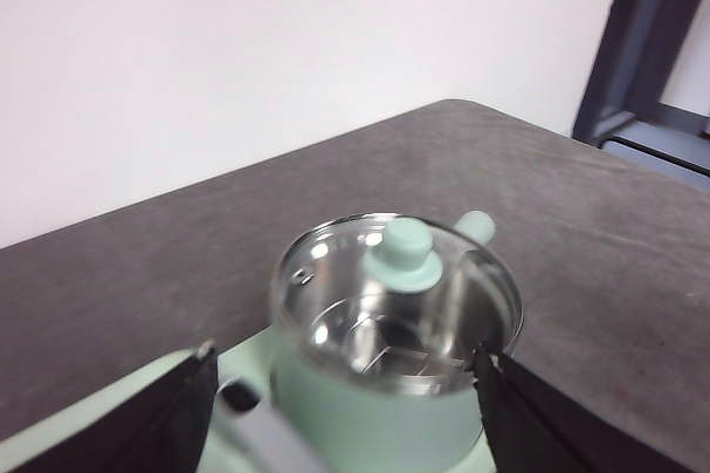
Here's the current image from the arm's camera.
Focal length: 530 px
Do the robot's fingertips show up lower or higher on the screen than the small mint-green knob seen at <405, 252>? lower
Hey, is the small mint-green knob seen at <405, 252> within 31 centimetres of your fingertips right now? yes
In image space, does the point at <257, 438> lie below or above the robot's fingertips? below
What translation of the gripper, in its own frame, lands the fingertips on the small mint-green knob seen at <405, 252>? right 3.3 centimetres / down 4.9 centimetres / forward 18.3 centimetres
